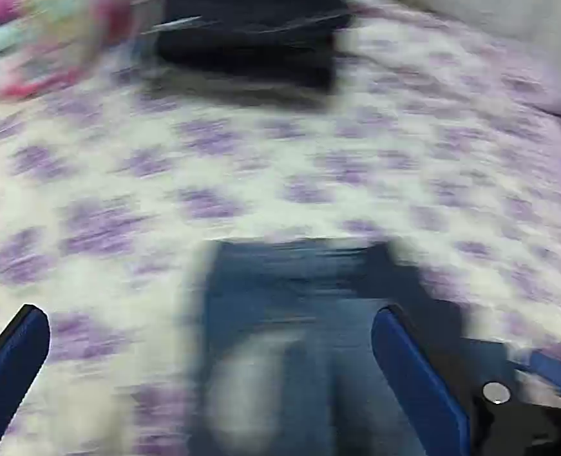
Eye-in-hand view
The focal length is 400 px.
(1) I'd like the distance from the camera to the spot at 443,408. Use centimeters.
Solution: 7.6 centimeters.
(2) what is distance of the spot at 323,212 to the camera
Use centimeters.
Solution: 36.0 centimeters.
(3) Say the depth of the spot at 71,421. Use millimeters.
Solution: 184 millimeters.
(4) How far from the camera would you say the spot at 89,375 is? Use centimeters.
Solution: 20.6 centimeters.
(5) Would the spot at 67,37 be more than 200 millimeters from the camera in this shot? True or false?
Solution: True.
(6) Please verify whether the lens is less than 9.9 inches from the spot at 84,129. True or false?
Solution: False.
